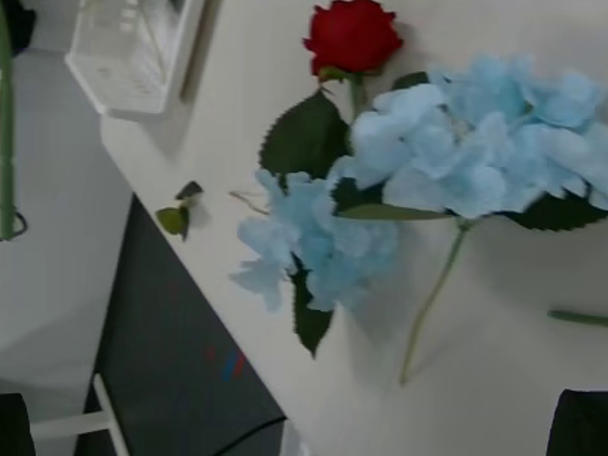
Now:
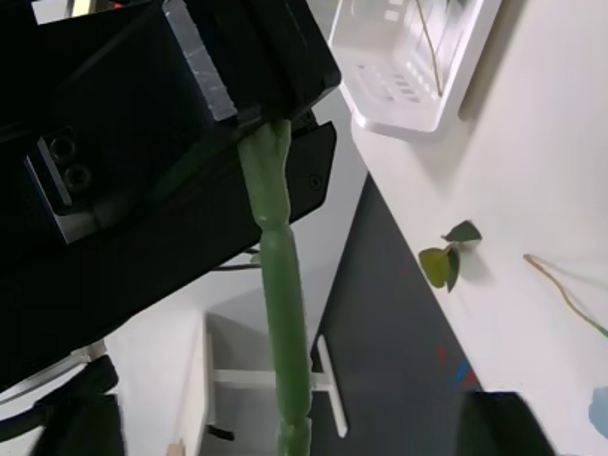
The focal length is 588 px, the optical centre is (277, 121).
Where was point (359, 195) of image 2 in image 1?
[125, 224]
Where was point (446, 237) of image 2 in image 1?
[178, 197]
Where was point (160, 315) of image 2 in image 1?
out of view
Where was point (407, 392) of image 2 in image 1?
[184, 402]
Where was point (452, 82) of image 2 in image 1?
[171, 71]
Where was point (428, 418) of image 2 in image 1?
[205, 419]
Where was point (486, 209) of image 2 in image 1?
[204, 167]
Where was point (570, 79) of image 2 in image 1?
[248, 58]
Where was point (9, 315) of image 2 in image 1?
out of view
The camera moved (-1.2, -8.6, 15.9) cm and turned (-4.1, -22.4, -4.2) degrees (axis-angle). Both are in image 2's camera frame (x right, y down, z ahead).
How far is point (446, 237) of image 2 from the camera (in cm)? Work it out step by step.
Same point in image 1: (178, 197)
Lens distortion: small
Without the rotation = (178, 197) rotated by (4.1, 22.4, 4.2) degrees = (407, 156)
Disparity in y = 156 - 237 = -81 px
Pixels from centre = 156 - 121 = 35 px
Depth = (focal length * move down - pixels from centre * move ahead) / disparity = (588 * (-8.6) - 35 * 15.9) / (-81) = (-5056.8 - 556.5) / (-81) = -5613.3 / (-81) = 69.3 cm
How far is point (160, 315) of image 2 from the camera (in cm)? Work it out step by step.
Same point in image 1: out of view, so can't triangulate
Depth ≈ 309.2 cm
